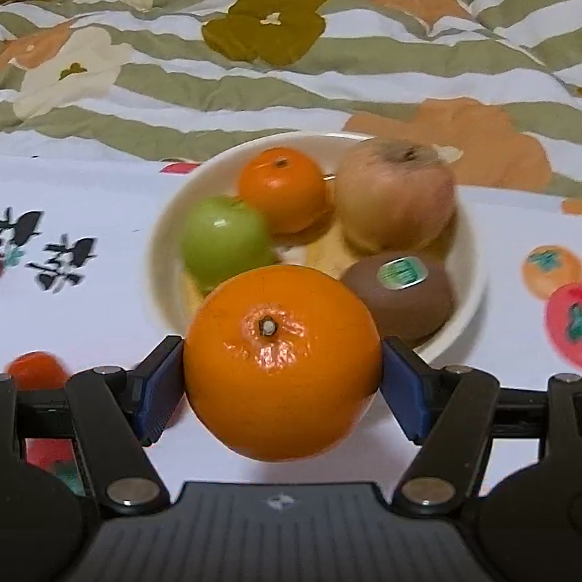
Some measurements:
estimated width of the orange at (280, 358) (cm): 5
real distance the cream ceramic fruit bowl at (216, 178) to the orange at (280, 358) (cm): 24
farther from camera (the cream ceramic fruit bowl vs the orange at (280, 358)): cream ceramic fruit bowl
